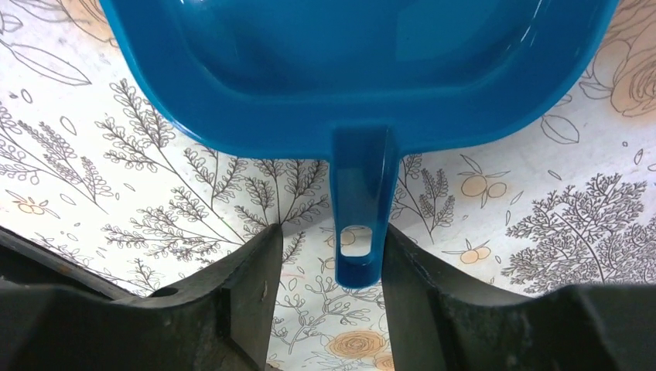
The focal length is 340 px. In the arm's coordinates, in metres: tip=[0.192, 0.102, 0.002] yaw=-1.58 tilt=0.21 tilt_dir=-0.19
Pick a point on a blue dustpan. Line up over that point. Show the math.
Blue dustpan: at (358, 83)
Going straight down, the gripper lands at: (329, 230)
Gap right in the picture ≈ 0.009 m
Gap up in the picture ≈ 0.067 m
Picture right, in the arm's axes = (cos(yaw), sin(yaw)) = (cos(-1.58), sin(-1.58)) = (-0.009, -1.000)
Picture up, in the arm's axes = (-sin(yaw), cos(yaw)) = (1.000, -0.009)
Move = gap right * picture right + gap up * picture up = 0.009 * (-0.009, -1.000) + 0.067 * (1.000, -0.009) = (0.067, -0.010) m
Target = tip + move = (0.192, 0.102) + (0.067, -0.010) = (0.259, 0.092) m
Length of the move = sqrt(0.067^2 + (-0.010)^2) = 0.068 m
Lined up before moving (within 0.02 m)? 0.068 >= 0.02, so no
